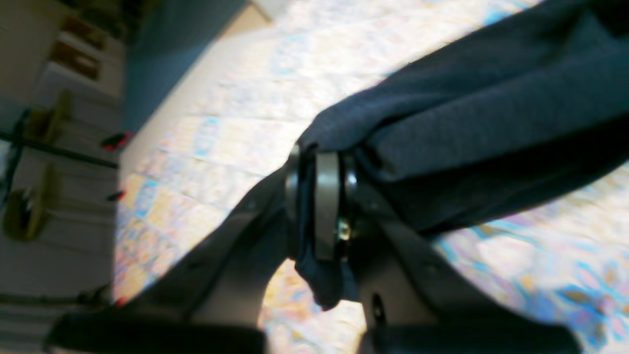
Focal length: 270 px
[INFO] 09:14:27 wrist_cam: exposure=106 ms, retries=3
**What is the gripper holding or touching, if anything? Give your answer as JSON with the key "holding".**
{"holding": "a dark piece of cloth"}

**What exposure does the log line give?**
The log line gives an exposure of 106 ms.

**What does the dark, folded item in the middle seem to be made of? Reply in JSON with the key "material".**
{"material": "fabric"}

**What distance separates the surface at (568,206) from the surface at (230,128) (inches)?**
Around 18.8in, point to point.

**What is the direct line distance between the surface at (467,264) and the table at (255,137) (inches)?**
Approximately 13.8in.

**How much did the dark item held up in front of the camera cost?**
The photo doesn't show its price, so I can't tell.

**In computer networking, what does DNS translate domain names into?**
IP addresses

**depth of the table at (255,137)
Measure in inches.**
Estimated at 17.6in.

